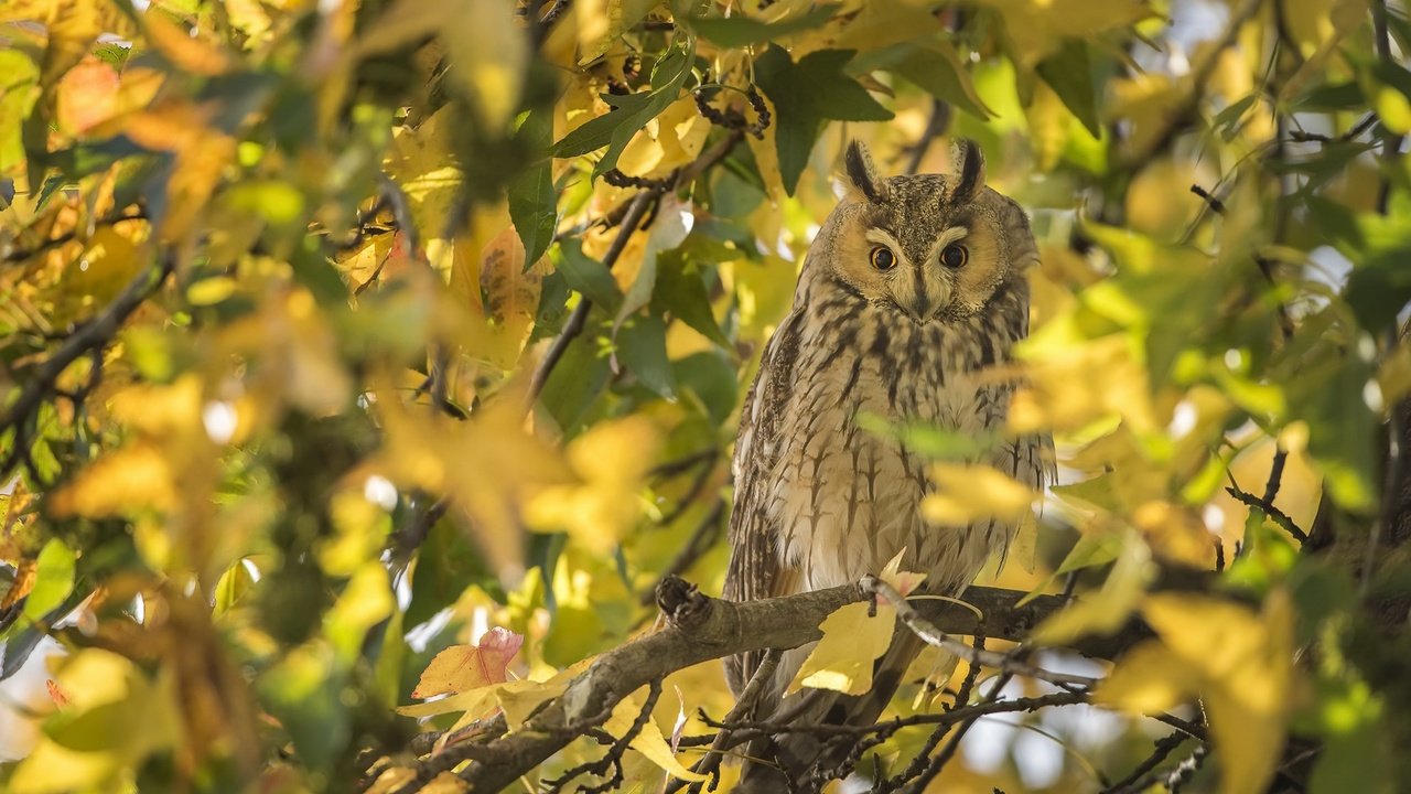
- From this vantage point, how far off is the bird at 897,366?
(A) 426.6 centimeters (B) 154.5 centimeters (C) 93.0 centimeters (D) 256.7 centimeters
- C
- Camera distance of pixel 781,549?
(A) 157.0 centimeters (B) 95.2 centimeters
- B
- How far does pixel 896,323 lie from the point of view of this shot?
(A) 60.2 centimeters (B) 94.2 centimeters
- B
